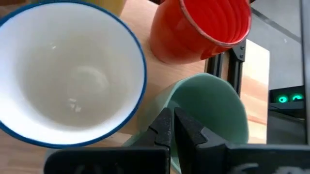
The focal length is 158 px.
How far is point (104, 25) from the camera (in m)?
0.105
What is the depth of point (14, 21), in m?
0.079
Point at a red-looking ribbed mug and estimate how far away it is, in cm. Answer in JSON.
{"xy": [208, 24], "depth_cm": 20.4}
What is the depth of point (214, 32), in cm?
19.8
